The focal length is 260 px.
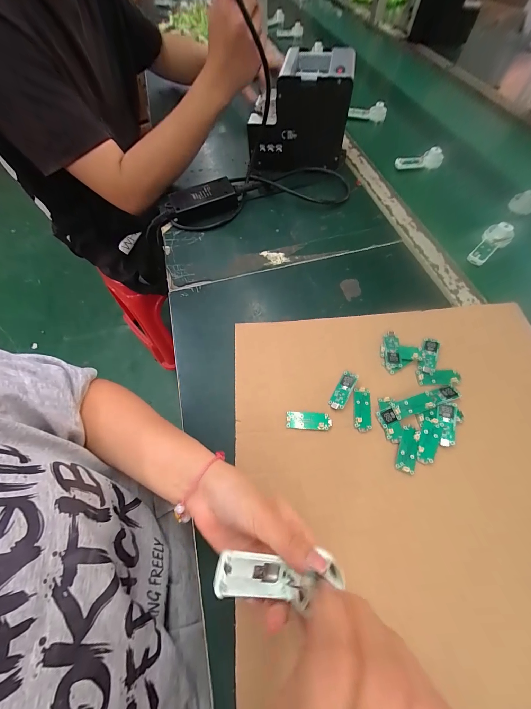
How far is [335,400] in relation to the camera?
0.317 meters

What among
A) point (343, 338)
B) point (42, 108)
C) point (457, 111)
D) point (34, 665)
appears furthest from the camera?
point (457, 111)

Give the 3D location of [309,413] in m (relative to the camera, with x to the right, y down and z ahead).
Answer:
(0.053, 0.069, 0.311)

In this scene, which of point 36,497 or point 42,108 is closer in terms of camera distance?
point 36,497

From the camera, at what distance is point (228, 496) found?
0.214 metres

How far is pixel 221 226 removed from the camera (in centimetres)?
47.7

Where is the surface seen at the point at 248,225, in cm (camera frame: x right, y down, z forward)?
(-3.1, -23.1, 47.4)

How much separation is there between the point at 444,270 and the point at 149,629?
557 mm

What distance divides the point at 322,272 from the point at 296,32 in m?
1.090

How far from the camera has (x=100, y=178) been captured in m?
0.492

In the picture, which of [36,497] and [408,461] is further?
[408,461]

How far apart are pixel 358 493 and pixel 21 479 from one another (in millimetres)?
285

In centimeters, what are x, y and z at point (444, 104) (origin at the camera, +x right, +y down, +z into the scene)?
(54.7, -76.5, 80.6)

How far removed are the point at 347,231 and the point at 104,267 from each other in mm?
629

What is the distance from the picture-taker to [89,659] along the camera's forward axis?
16.9 centimetres

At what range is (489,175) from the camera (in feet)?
2.739

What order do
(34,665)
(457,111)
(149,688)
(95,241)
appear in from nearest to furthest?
(34,665)
(149,688)
(95,241)
(457,111)

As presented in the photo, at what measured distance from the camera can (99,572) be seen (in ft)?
0.622

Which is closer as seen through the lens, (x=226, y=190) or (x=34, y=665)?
(x=34, y=665)

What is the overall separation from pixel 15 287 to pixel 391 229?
1706 mm

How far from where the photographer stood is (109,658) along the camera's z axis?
17.9 centimetres

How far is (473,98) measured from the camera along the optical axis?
2.481 ft

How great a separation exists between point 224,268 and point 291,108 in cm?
30.3
